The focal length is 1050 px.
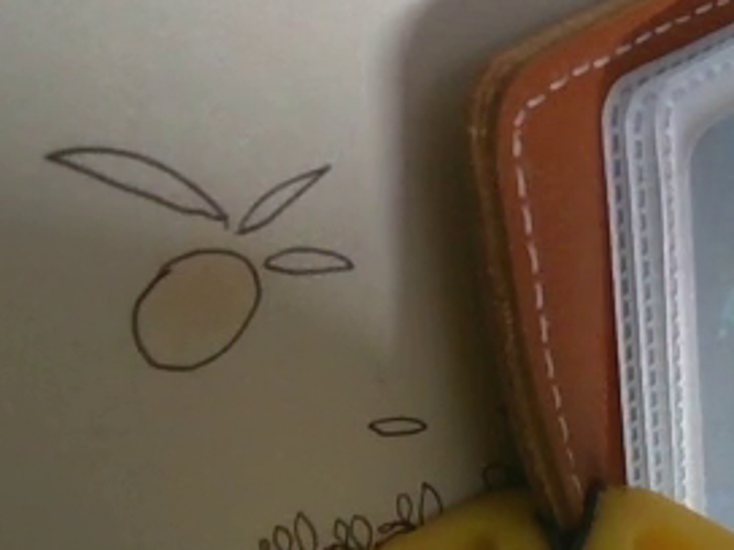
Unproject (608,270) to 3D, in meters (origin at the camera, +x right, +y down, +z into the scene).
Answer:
(0.019, 0.000, 0.081)

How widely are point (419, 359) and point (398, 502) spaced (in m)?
0.012

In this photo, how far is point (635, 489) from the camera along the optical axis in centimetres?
8.9

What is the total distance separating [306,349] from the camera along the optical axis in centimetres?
7.4

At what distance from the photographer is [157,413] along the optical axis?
69mm

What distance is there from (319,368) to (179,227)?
16 millimetres

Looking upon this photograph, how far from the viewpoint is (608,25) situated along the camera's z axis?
0.247 feet

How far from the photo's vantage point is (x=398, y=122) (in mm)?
73

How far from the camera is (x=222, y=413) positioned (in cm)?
7.2

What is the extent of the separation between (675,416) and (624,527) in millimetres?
11

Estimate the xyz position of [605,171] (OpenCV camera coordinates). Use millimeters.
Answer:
(18, -8, 78)

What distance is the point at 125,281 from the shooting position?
0.211 ft

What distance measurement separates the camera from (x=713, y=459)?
9.3cm

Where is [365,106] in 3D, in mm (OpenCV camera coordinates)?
(0, -11, 71)

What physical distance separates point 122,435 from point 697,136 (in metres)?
0.046

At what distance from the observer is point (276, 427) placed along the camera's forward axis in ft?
0.246
